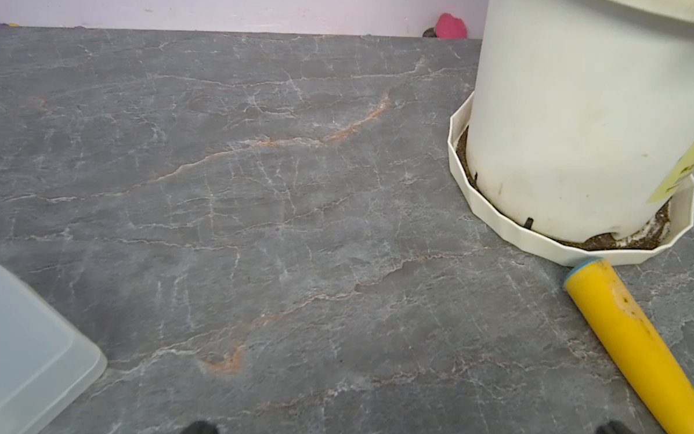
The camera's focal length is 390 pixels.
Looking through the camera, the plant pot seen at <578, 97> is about 16.1 cm away.
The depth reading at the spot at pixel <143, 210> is 25.3 cm.
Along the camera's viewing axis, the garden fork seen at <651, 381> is 15.7 cm out.
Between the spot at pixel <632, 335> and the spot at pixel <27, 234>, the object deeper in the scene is the spot at pixel <27, 234>.
